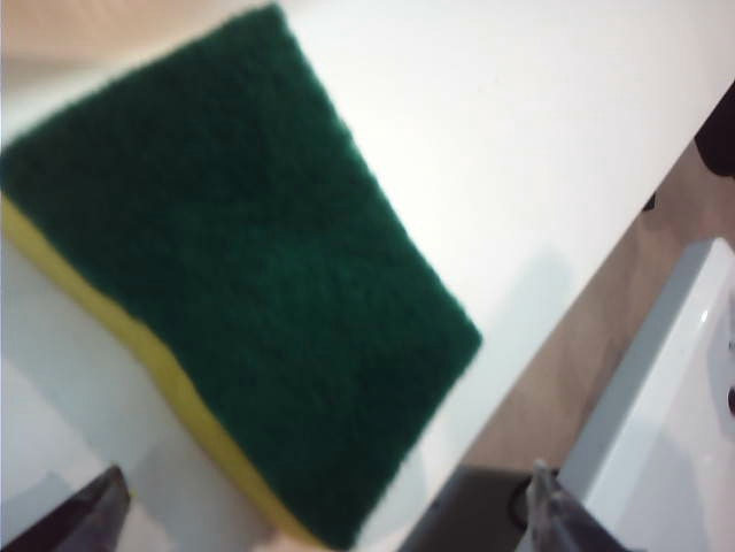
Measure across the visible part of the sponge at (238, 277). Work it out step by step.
Actual size ≈ 10.2 cm
Endpoints: (117, 80), (376, 501)
Size in the image = √((376 − 117)² + (501 − 80)²) = 494 px
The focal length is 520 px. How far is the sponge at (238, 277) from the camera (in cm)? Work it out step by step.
Distance from the camera = focal length × actual size / size in the image = 520 × 10.2 / 494 = 10.7 cm
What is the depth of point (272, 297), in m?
0.111
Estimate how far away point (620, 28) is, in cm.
29.5
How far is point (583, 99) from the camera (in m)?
0.262
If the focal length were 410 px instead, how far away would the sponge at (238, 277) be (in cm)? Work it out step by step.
Distance from the camera = focal length × actual size / size in the image = 410 × 10.2 / 494 = 8.5 cm
